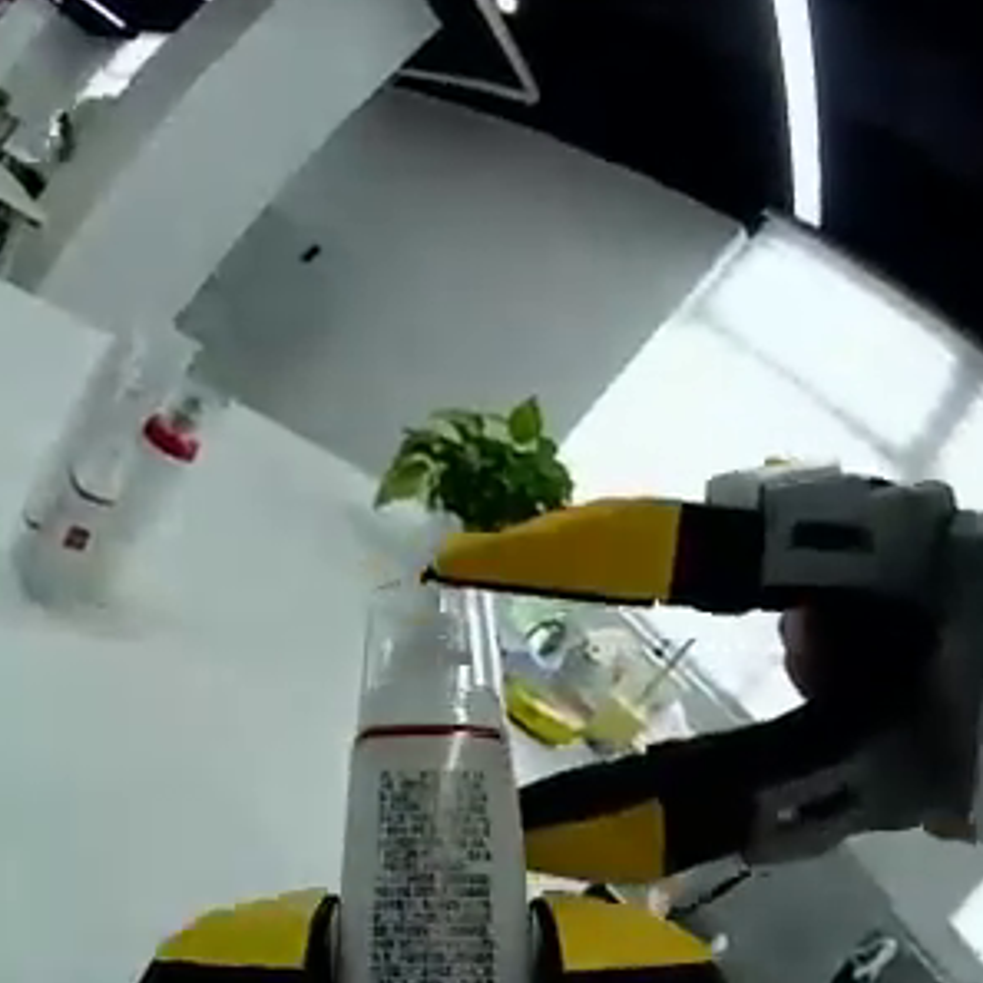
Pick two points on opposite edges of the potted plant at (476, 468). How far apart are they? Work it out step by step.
Real size ≈ 34.4 cm
Opposite edges: (383, 483), (556, 457)
Size in pixels = √((556 - 383)² + (483 - 457)²) = 175 px
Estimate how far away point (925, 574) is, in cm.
13.6
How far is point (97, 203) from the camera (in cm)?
218.8
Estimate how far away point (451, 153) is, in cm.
313.1
